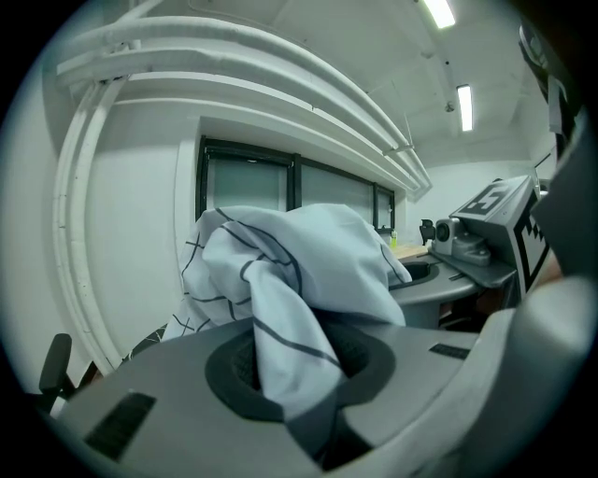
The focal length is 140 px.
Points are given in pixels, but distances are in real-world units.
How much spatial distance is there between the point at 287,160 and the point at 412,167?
2282 mm

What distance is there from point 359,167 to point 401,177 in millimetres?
1514

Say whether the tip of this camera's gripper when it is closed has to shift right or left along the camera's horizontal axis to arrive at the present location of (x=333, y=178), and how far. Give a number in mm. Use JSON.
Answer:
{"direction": "right", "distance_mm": 471}

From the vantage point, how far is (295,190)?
1.33 meters

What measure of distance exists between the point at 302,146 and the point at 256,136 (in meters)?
0.42

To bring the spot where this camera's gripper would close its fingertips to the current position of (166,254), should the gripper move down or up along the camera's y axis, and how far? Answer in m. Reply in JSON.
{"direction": "down", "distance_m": 0.045}

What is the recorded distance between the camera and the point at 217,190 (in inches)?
41.16

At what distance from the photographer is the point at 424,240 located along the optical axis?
2580 millimetres

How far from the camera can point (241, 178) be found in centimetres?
114.1

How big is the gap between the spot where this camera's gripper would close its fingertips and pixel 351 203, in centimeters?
211.9

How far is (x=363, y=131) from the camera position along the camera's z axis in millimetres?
1107

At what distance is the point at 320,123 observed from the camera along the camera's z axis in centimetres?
108.2

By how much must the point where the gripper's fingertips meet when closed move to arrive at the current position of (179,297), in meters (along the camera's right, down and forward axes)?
(-0.717, 0.315, 0.568)

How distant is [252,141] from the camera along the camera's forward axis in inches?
41.11

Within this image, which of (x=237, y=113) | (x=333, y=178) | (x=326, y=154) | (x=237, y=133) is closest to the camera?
(x=237, y=113)

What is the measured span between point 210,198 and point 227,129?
55.2cm

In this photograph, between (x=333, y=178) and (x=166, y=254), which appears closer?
(x=166, y=254)

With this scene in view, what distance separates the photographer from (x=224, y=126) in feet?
2.59

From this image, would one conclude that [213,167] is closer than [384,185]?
Yes

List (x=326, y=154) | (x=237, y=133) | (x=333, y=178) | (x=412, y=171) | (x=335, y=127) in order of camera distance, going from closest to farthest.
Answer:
(x=237, y=133)
(x=335, y=127)
(x=326, y=154)
(x=333, y=178)
(x=412, y=171)

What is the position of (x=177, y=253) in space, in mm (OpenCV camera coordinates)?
(-684, 94, 666)

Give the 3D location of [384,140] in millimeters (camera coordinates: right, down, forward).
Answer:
(973, -1072, 1231)

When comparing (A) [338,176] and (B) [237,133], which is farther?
(A) [338,176]

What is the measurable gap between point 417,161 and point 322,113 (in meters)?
1.71

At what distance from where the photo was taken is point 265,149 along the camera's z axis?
46.02 inches

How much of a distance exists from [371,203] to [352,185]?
0.63 metres

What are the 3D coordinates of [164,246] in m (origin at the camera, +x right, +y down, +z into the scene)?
(-0.742, 0.050, 0.627)
